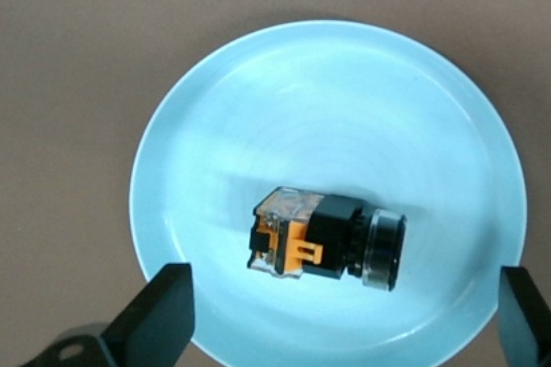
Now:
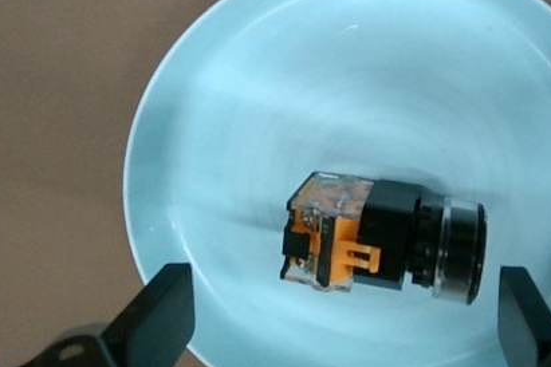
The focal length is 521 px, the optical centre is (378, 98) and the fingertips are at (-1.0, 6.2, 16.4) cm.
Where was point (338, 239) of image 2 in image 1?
[291, 238]
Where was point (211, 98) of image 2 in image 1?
[200, 127]
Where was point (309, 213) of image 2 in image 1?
[269, 218]
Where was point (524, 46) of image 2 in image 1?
[442, 94]
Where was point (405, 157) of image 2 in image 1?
[350, 176]
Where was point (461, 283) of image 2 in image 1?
[383, 274]
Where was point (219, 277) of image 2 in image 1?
[199, 266]
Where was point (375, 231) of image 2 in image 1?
[319, 233]
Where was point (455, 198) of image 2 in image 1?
[385, 209]
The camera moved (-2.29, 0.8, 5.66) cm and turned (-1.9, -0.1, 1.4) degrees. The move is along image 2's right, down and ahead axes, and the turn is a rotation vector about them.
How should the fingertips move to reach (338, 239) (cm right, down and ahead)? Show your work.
In image 1: (291, 238)
Lens distortion: small
Corrected for the turn = (291, 238) rotated by (1.9, 0.1, -1.4) degrees = (296, 222)
Parallax in x = 296 - 338 = -42 px
Pixels from centre = 296 - 378 = -82 px
Depth = (focal length * move right - pixels from centre * move ahead) / parallax = (521 * (-2.29) - (-82) * 5.66) / (-42) = (-1193.09 - (-464.12)) / (-42) = -728.97 / (-42) = 17.4 cm
Right of the camera = (x - centre x) * depth / focal length = (338 - 378) * 17.4 / 521 = -1.3 cm
Down from the camera = (y - centre y) * depth / focal length = (239 - 98) * 17.4 / 521 = 4.7 cm
From the fingertips = (right, down, depth) - fingertips = (-1.3, 4.7, 17.4) - (-1.0, 6.2, 16.4) = (-0.3, -1.5, 1.0) cm
If I closed now, would that point be between the fingertips? maybe
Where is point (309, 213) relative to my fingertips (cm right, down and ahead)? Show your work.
In image 1: (269, 218)
Lens distortion: small
Corrected for the turn = (269, 218) rotated by (1.9, 0.1, -1.4) degrees = (273, 202)
Parallax in x = 273 - 309 = -36 px
Pixels from centre = 273 - 378 = -105 px
Depth = (focal length * move right - pixels from centre * move ahead) / parallax = (521 * (-2.29) - (-105) * 5.66) / (-36) = (-1193.09 - (-594.3)) / (-36) = -598.79 / (-36) = 16.6 cm
Right of the camera = (x - centre x) * depth / focal length = (309 - 378) * 16.6 / 521 = -2.2 cm
Down from the camera = (y - centre y) * depth / focal length = (213 - 98) * 16.6 / 521 = 3.7 cm
From the fingertips = (right, down, depth) - fingertips = (-2.2, 3.7, 16.6) - (-1.0, 6.2, 16.4) = (-1.2, -2.5, 0.2) cm
If I closed now, would that point be between the fingertips? no
